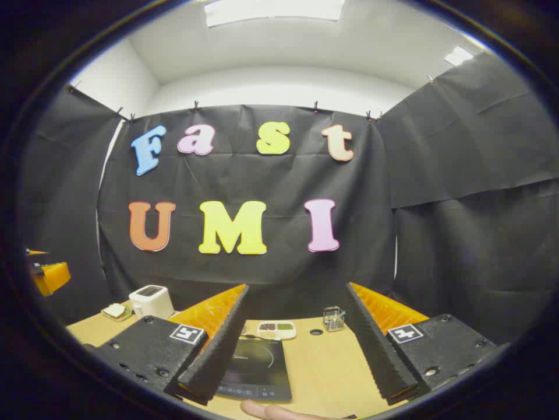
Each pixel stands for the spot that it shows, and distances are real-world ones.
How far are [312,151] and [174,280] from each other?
1.18m

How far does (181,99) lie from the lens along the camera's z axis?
1263mm

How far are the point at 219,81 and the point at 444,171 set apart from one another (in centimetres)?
206.9

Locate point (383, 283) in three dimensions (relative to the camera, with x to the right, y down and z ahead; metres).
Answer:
(0.584, 0.474, 0.873)

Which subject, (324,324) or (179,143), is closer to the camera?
(324,324)

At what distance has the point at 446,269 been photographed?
0.53 m

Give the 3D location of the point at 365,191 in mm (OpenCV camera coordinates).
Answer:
(498, -123, 1000)

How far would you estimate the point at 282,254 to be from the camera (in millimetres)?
949

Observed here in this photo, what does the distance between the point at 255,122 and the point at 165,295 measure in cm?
126.1

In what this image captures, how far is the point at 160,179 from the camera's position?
94.3cm

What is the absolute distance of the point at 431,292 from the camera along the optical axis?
0.58 metres

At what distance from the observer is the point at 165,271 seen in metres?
0.86

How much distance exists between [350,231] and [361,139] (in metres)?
0.70

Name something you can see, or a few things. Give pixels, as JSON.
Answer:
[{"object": "wooden table", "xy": [322, 367]}, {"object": "induction cooktop", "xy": [257, 369]}]

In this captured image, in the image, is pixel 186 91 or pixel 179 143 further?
pixel 186 91

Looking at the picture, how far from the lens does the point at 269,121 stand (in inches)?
44.80

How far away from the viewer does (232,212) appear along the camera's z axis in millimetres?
1002

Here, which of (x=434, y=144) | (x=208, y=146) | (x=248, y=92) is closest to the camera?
(x=434, y=144)
